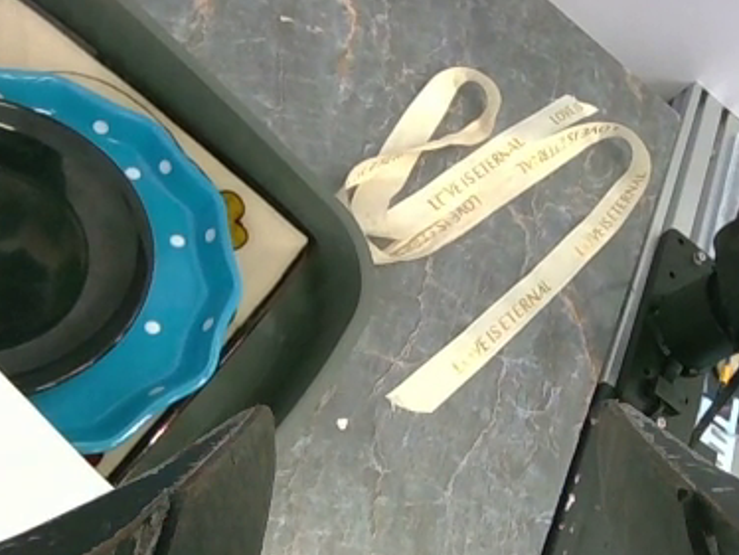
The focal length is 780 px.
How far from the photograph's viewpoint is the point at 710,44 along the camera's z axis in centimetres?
72.8

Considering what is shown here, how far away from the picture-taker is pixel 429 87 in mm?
584

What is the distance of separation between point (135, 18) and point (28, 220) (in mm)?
126

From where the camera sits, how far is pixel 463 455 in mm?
468

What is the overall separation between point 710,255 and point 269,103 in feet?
1.302

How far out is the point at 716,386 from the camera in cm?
59.2

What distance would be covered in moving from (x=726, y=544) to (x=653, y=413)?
489 millimetres

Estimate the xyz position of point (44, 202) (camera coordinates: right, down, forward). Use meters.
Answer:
(-0.148, -0.034, 0.372)

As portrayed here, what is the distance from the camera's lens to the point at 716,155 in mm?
725

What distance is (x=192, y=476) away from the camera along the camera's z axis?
10.7 centimetres

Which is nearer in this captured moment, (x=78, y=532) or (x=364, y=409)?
(x=78, y=532)

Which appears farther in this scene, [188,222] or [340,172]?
[340,172]

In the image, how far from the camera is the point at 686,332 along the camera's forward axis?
54.4 centimetres

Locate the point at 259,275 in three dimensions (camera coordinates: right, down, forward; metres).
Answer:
(-0.057, -0.001, 0.420)

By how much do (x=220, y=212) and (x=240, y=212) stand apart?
0.099 ft

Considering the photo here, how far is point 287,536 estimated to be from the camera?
40.3cm

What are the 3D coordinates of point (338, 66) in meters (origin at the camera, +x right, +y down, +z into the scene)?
(-0.020, -0.148, 0.559)

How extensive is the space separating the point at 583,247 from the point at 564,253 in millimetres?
22

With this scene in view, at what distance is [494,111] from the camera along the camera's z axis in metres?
0.588

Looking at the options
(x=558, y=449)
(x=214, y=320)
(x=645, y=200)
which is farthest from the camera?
(x=645, y=200)

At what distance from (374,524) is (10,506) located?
0.643ft

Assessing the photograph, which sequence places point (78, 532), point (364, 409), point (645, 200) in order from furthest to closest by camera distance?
point (645, 200)
point (364, 409)
point (78, 532)

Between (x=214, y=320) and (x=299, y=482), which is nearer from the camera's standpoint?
(x=214, y=320)
